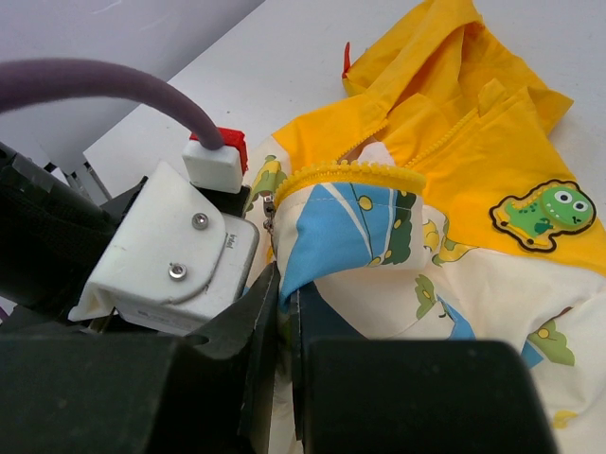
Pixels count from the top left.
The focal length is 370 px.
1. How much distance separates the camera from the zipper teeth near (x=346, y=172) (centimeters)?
12 centimeters
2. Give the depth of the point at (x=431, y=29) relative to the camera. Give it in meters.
0.34 meters
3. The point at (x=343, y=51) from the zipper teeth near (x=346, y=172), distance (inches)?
18 inches
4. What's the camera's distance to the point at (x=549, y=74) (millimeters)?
340 millimeters
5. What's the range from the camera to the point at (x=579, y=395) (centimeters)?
17 centimeters
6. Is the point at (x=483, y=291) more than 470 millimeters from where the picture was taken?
nope
